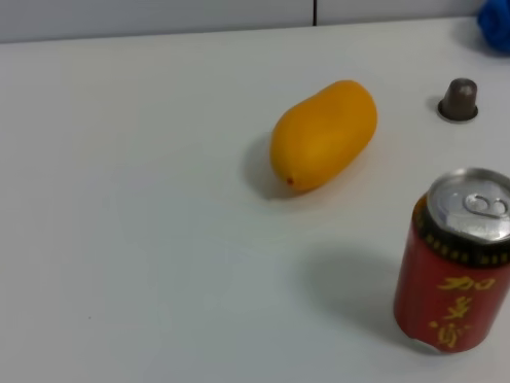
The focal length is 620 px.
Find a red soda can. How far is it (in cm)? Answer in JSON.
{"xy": [463, 264], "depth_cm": 33.6}
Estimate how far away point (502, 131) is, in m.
0.552
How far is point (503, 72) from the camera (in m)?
0.604
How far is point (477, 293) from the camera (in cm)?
35.2
